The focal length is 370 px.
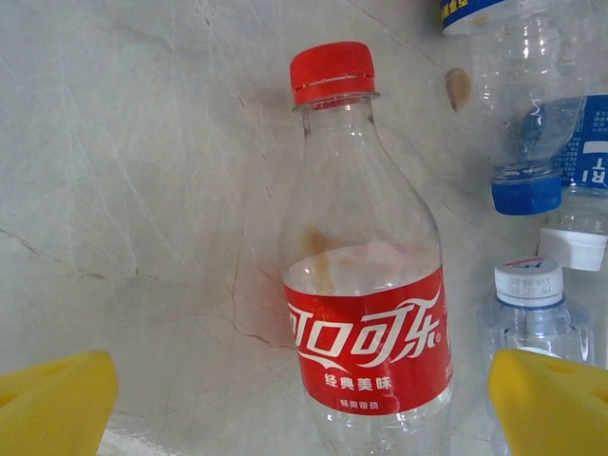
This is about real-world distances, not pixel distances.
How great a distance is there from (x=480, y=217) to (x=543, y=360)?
152 millimetres

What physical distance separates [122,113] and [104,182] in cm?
2.6

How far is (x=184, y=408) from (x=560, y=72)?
222 millimetres

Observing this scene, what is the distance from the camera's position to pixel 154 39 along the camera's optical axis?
5.31 inches

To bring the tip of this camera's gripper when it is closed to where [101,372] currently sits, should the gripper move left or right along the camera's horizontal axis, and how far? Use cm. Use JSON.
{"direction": "left", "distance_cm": 4.8}

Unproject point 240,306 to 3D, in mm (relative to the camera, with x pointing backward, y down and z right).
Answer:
(-160, 33, -25)

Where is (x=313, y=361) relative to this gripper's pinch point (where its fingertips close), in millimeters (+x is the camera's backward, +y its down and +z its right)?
(-41, 12, 4)

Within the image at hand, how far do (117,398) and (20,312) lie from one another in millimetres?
48

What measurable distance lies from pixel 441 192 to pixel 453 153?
0.023 metres

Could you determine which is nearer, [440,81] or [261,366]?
[261,366]

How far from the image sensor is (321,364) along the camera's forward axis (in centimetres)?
13.1

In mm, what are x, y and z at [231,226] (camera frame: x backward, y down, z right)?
(-154, -1, -28)

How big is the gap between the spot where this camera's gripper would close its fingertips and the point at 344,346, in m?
0.034

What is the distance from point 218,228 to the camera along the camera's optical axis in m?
0.152

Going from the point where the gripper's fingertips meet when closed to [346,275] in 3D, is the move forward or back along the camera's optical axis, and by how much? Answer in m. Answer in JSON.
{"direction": "forward", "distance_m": 0.028}

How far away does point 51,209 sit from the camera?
12.6 centimetres

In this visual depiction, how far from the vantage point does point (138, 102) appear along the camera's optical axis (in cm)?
13.5

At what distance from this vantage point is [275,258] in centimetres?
16.4

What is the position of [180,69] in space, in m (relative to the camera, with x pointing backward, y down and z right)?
(-0.140, -0.060, -0.044)

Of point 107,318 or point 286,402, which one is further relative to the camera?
point 286,402

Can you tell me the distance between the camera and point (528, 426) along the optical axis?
7.9 cm

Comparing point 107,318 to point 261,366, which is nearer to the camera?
point 107,318

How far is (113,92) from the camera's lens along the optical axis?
0.131m

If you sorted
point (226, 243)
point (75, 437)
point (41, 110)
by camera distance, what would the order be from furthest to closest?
point (226, 243) > point (41, 110) > point (75, 437)

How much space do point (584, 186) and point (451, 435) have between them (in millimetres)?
162

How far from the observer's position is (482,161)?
0.215 metres

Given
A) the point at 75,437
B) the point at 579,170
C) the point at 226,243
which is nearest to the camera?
the point at 75,437
